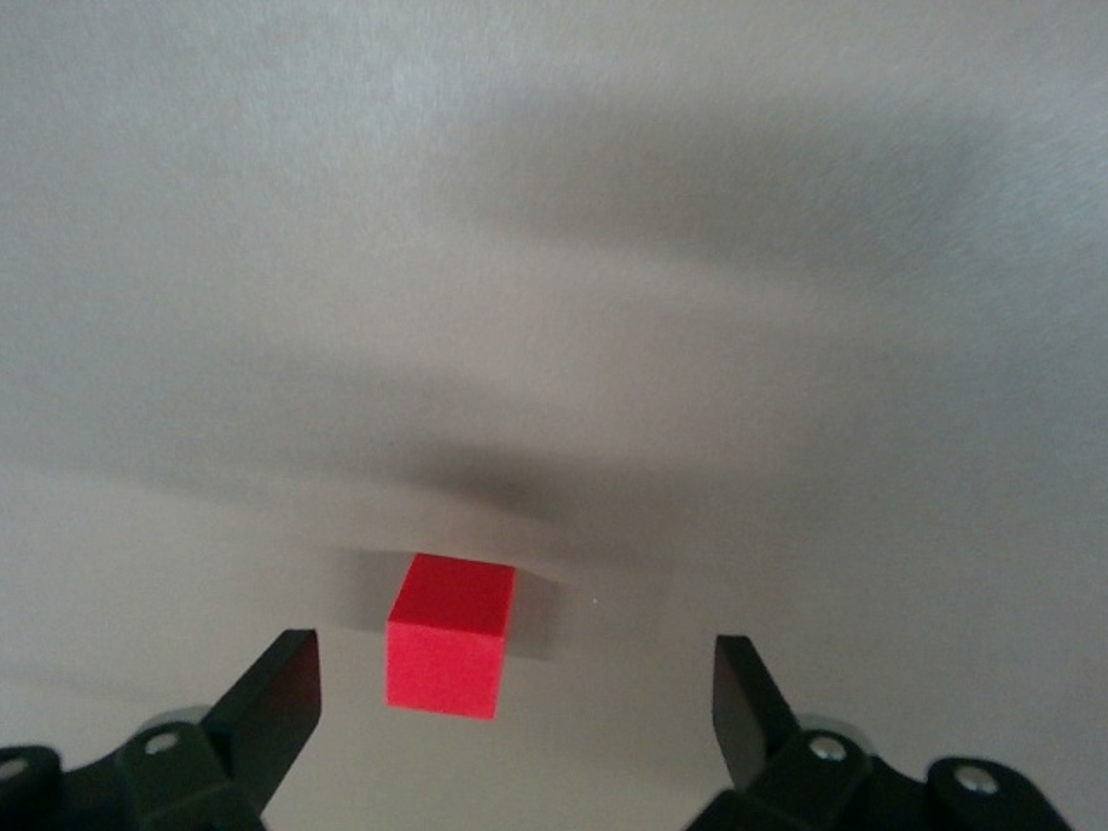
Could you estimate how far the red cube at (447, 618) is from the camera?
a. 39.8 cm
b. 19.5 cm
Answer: b
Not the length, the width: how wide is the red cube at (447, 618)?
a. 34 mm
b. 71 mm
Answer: a
